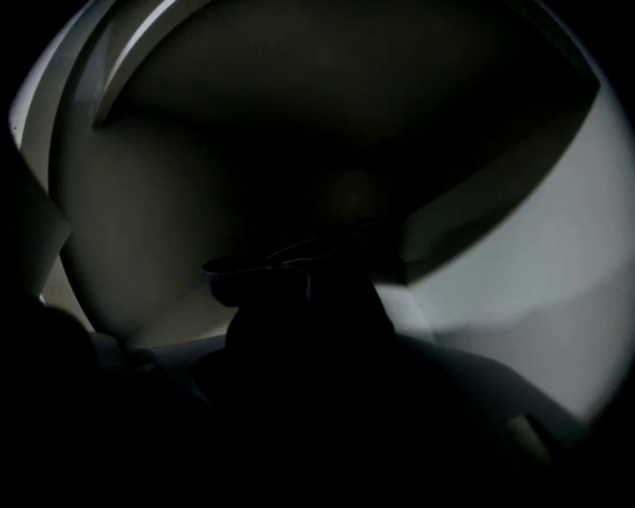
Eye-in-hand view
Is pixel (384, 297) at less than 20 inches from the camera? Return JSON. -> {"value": true}
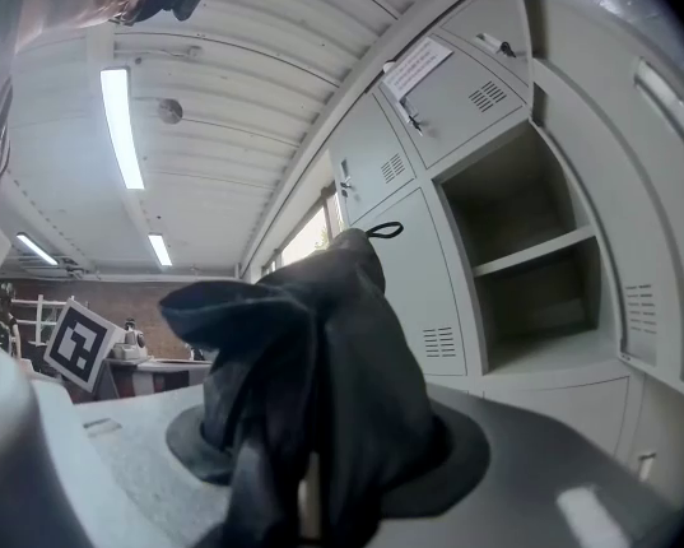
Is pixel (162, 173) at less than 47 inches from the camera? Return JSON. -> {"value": false}
